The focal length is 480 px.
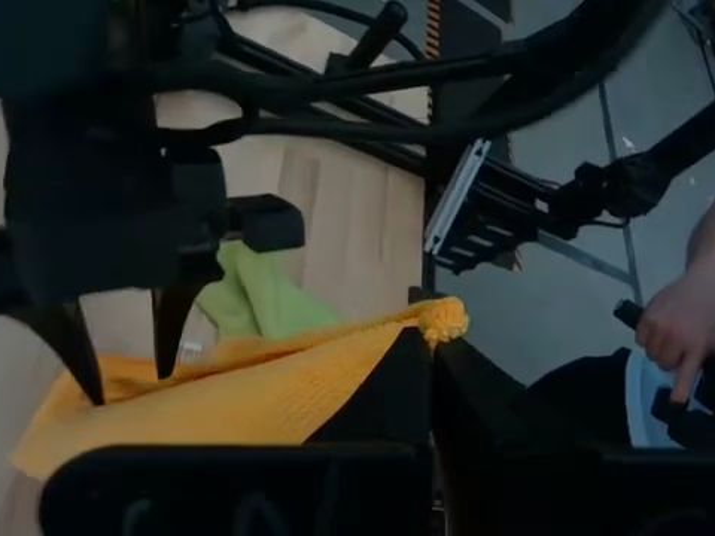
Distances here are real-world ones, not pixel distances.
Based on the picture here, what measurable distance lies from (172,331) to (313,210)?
0.317 metres

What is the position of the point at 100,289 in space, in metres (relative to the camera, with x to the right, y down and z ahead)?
(-0.092, 0.008, 0.178)

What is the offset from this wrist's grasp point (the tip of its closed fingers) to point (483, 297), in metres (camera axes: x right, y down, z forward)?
(0.451, 0.087, 1.652)

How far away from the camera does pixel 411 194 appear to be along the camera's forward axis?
637 millimetres

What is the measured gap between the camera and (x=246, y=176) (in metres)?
0.525

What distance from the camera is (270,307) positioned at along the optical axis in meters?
0.445

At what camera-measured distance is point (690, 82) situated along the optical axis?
3.892m

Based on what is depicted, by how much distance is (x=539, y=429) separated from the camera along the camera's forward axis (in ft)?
0.201

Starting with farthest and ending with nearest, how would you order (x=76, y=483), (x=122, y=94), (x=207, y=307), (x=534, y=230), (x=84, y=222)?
(x=534, y=230), (x=207, y=307), (x=122, y=94), (x=84, y=222), (x=76, y=483)

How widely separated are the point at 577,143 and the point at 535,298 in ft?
3.992

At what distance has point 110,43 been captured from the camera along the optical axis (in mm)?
139

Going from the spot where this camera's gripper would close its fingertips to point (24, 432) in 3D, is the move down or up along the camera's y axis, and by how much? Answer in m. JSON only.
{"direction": "down", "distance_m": 0.098}

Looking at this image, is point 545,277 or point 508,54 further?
point 545,277

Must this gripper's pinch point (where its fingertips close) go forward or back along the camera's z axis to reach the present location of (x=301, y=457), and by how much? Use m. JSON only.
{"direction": "back", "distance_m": 0.074}

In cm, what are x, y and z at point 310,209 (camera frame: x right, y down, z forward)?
(-5.2, -6.6, 55.1)

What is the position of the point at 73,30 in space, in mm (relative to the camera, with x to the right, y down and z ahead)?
(-74, -62, 130)

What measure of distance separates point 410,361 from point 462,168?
0.543 metres

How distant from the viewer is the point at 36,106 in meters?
0.186

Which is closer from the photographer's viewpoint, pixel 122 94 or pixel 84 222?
pixel 84 222

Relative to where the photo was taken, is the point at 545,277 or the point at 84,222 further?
the point at 545,277

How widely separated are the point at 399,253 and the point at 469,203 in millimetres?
158

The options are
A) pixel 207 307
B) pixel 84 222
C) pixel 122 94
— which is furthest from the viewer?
pixel 207 307

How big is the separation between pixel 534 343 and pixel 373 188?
4.650ft

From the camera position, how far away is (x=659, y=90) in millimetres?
3481

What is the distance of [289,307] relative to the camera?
464 mm

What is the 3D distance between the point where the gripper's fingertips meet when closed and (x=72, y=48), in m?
0.124

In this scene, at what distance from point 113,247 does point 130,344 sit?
0.271m
